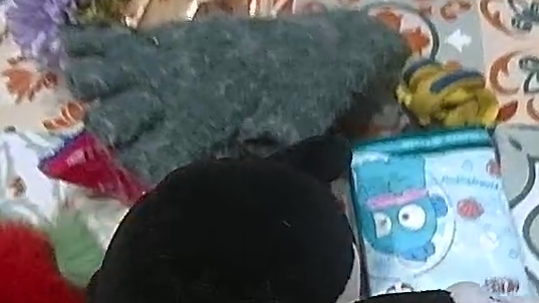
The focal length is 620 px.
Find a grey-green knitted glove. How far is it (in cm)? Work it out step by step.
Pixel: (175, 93)
Edges: (84, 108), (392, 86)
Apparent size = sqrt((392 - 84)**2 + (108 - 86)**2) = 309 px
Real size ~ 11.2 cm
Depth = focal length * real size / apparent size = 620 * 11.2 / 309 = 22.5 cm
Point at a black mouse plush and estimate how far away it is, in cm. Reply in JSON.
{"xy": [225, 288], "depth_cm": 12.0}
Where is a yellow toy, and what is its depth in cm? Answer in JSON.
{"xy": [437, 93], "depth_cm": 20.8}
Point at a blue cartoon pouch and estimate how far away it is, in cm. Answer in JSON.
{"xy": [431, 207], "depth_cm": 19.8}
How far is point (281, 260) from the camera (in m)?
0.12
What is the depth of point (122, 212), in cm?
25.9
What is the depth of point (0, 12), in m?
0.36
